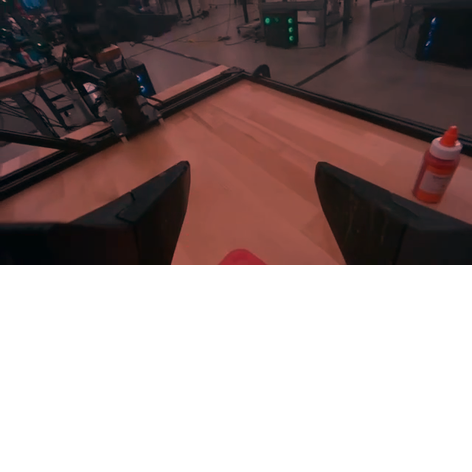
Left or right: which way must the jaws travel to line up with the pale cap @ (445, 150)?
My answer: right.
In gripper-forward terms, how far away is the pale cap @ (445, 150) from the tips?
That'd be 163 millimetres.
